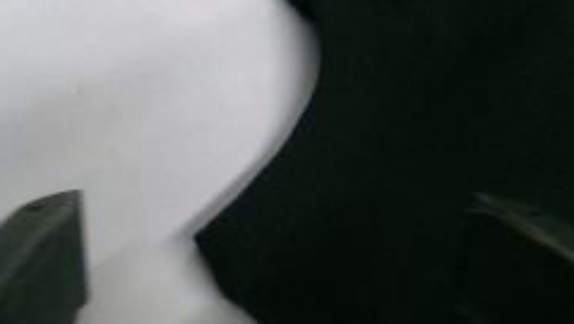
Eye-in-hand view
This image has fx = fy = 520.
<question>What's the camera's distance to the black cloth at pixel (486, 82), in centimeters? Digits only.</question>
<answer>17.8</answer>
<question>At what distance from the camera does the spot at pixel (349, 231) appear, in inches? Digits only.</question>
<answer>5.2</answer>
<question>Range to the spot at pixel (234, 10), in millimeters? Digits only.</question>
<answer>163</answer>
